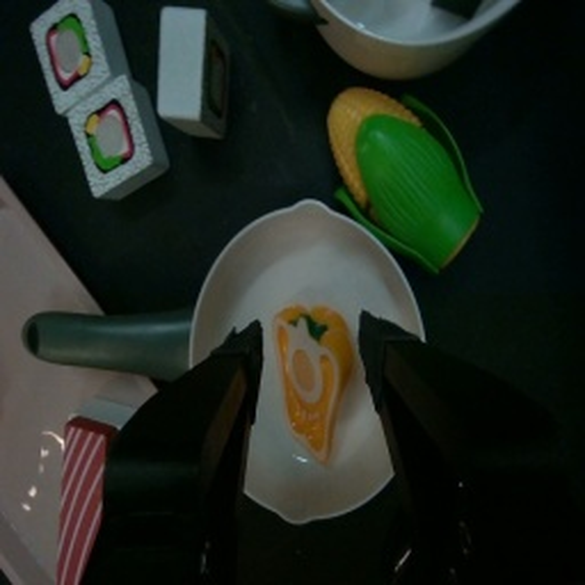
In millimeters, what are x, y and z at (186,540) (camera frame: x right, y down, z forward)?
(-21, 37, 70)

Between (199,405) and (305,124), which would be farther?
(305,124)

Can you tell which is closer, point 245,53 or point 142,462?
point 142,462

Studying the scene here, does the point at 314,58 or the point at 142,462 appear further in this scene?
the point at 314,58

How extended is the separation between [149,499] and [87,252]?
0.643 feet

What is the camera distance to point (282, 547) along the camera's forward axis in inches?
8.97

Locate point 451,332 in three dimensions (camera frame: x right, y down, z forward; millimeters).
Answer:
(91, 18, 206)

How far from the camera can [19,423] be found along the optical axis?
237 millimetres

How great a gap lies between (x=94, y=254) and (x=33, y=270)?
40 mm

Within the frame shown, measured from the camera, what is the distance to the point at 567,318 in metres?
0.199

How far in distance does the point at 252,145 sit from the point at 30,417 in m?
0.198

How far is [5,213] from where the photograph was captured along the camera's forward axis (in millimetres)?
221

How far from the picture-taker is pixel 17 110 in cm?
22.8

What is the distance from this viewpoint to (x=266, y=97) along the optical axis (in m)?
0.210

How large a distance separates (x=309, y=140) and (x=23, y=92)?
18.5 centimetres

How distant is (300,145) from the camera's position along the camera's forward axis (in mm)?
209

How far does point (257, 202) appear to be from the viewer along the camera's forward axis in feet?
0.701
